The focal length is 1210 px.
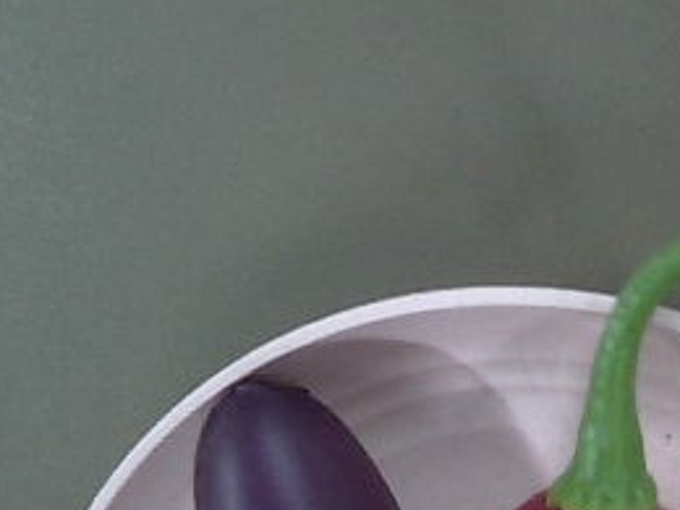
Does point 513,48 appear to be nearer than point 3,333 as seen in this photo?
Yes

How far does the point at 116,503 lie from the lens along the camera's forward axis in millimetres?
233

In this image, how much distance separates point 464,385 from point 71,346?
0.087 m

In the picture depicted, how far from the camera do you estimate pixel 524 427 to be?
0.219m

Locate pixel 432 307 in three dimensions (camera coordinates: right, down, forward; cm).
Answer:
(1.6, 0.9, 20.7)

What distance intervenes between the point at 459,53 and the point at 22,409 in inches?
4.69

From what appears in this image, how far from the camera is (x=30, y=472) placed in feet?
0.864

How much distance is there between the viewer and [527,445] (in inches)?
8.63

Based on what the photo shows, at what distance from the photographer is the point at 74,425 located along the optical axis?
0.849ft

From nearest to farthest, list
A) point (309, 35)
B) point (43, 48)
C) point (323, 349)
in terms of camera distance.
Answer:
point (323, 349), point (309, 35), point (43, 48)

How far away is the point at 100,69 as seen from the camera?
9.99 inches

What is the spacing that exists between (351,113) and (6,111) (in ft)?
0.250

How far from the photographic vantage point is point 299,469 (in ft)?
0.695

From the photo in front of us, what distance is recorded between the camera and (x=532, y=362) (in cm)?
21.3

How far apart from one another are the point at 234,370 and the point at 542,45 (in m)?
0.081

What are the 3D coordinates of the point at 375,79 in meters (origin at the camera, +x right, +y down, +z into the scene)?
(0.007, -0.033, 0.233)

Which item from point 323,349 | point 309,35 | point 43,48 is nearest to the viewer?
point 323,349

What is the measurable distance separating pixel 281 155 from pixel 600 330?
74mm

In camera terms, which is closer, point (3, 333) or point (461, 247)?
point (461, 247)

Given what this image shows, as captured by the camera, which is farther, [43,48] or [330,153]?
[43,48]

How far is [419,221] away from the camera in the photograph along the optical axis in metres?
0.230

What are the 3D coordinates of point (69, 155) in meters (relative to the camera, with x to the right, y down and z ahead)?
(-0.055, -0.020, 0.257)

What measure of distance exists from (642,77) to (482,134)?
0.100 ft
